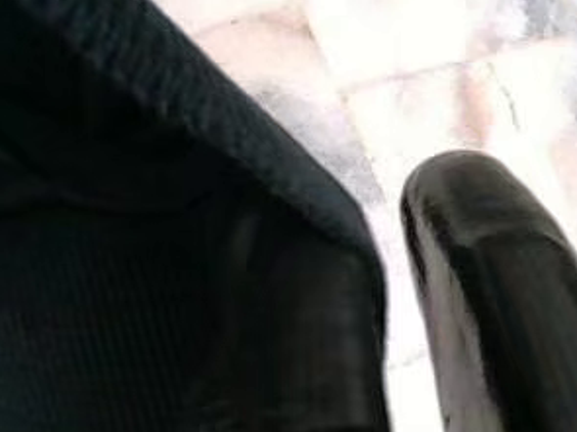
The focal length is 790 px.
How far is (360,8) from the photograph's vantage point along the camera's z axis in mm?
949

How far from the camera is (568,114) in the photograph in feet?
3.146

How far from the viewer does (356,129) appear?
35.60 inches

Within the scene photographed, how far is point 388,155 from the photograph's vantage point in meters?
0.901

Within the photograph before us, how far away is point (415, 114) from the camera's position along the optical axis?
0.921 m

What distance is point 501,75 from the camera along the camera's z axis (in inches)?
37.66

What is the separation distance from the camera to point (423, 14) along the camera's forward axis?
3.153 feet
